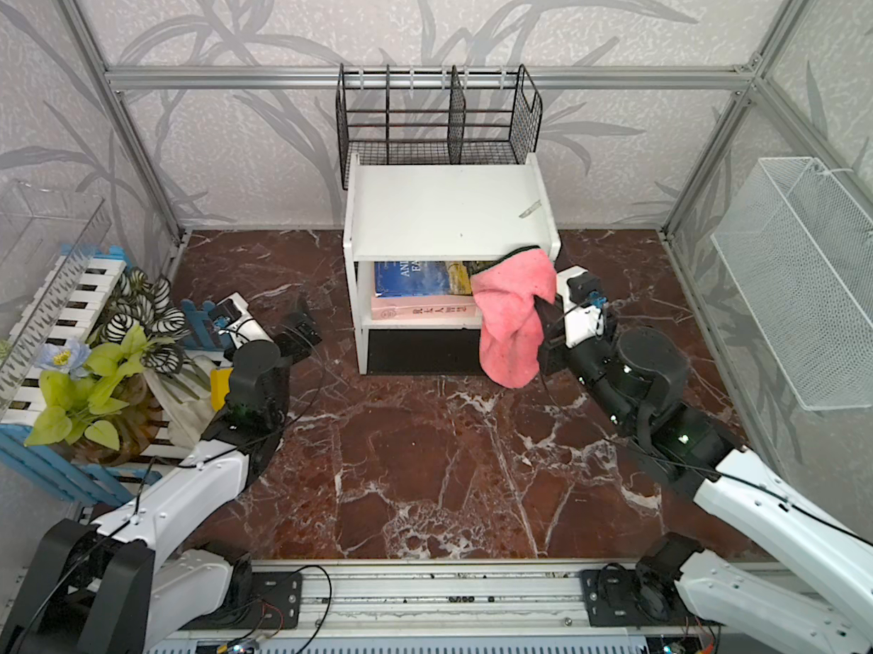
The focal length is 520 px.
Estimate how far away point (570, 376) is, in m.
0.65
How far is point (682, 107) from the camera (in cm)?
104.0
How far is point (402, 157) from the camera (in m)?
1.10
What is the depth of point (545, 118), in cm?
105.6
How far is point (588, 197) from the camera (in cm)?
122.1
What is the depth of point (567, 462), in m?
0.89
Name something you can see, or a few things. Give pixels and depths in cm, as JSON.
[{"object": "black wire organizer basket", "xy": [493, 112], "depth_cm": 104.8}]
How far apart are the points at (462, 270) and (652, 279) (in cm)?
53.5
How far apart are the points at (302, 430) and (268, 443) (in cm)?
28.3
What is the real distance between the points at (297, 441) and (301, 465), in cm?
4.4
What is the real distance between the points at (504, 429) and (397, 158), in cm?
58.6
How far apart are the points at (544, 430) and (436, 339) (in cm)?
27.4
